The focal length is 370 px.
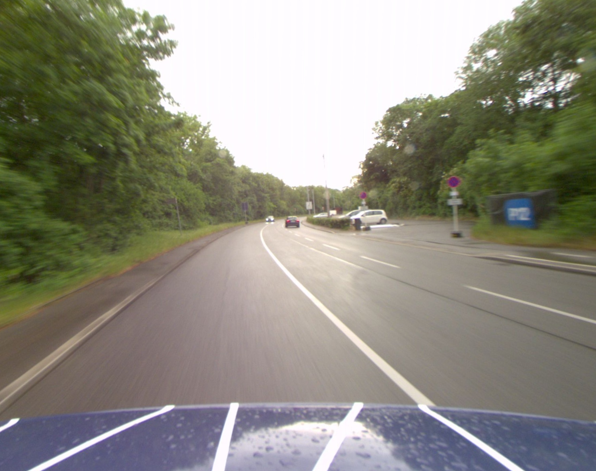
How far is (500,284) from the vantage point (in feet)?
30.5

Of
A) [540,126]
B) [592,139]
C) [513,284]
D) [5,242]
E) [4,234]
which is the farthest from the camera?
[540,126]

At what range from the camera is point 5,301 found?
21.5ft

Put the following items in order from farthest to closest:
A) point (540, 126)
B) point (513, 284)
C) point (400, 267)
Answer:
point (540, 126)
point (400, 267)
point (513, 284)

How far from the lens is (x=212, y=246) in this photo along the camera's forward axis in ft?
66.7

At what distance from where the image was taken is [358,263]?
1300 centimetres

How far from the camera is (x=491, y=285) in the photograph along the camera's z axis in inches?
364

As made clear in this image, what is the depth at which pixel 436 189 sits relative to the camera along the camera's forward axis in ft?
167

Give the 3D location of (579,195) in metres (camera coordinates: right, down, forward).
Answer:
(10.55, -1.60, 16.27)

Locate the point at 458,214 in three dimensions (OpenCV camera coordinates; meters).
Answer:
(15.45, -2.25, 40.20)

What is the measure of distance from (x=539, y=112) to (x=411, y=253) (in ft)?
80.1

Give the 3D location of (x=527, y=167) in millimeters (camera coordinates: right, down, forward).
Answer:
(9987, -3109, 18464)

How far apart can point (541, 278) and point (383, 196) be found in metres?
55.2

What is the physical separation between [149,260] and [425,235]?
1720 cm

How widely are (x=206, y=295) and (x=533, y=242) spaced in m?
12.4

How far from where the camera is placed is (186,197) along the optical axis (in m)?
34.9

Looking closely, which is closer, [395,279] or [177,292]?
[177,292]

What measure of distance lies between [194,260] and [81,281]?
239 inches

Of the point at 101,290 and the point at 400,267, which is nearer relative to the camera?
the point at 101,290

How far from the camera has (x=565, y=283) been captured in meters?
9.39

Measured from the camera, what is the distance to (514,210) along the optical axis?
59.1 ft

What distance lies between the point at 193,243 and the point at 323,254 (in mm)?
9851

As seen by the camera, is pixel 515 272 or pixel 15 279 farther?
pixel 515 272
